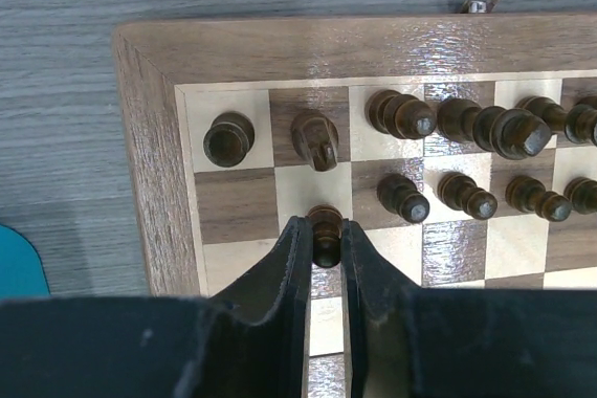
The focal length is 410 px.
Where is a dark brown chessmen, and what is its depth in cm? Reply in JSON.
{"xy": [514, 134], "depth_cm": 12.0}
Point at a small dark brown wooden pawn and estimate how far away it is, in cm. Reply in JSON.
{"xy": [458, 192], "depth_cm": 16.3}
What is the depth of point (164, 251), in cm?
16.2
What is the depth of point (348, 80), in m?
0.157
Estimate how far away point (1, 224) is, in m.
0.173
